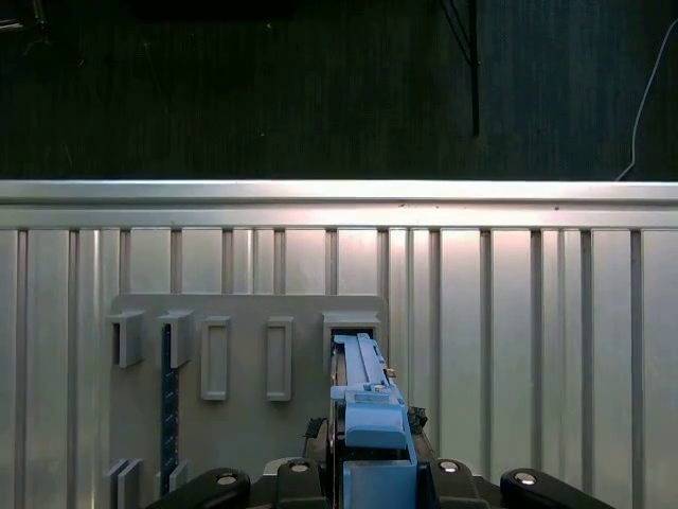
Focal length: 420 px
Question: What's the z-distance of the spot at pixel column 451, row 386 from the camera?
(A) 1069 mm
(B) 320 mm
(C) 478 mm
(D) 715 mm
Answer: B

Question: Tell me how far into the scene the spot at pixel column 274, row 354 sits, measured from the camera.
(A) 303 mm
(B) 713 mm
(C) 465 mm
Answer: A

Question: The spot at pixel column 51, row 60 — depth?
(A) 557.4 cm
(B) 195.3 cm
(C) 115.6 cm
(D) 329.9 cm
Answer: C

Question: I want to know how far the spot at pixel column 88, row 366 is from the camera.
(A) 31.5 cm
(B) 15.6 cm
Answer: A

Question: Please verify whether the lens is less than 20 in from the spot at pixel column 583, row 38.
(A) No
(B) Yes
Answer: A

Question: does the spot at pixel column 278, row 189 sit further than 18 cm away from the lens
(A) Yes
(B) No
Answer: A

